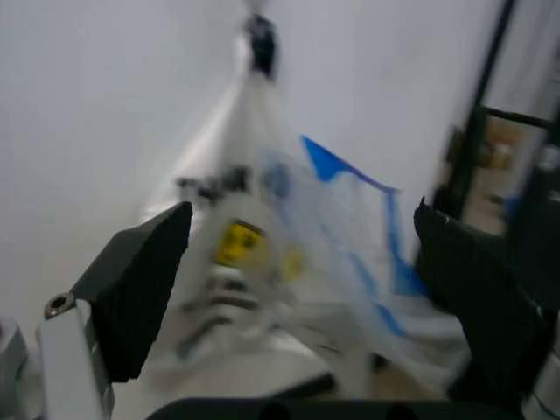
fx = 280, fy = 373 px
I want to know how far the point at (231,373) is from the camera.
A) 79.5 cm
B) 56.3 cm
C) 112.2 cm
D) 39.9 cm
B
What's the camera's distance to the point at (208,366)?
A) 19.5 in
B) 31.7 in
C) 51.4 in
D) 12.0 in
A
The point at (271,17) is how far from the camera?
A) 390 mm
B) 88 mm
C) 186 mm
A
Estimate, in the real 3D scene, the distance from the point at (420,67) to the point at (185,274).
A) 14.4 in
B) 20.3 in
B
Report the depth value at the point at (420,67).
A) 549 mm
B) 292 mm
A
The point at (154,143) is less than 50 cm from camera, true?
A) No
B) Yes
B
